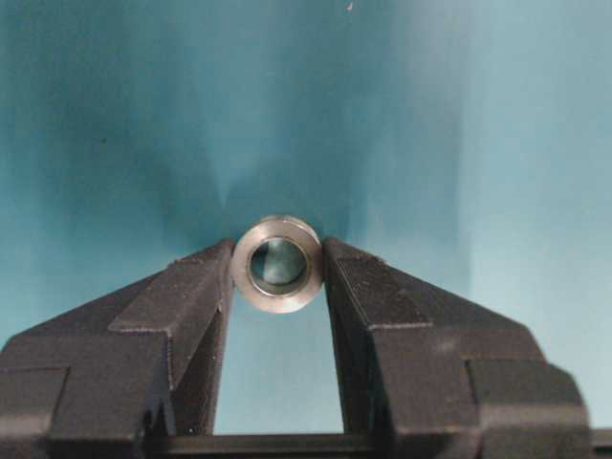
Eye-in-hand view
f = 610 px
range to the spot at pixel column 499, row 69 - 13.9 cm
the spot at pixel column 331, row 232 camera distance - 14.8 cm
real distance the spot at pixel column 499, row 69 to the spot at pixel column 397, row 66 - 2.4 cm
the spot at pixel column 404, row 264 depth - 14.6 cm
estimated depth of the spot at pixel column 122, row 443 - 6.5 cm
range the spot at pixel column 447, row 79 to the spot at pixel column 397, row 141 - 1.8 cm
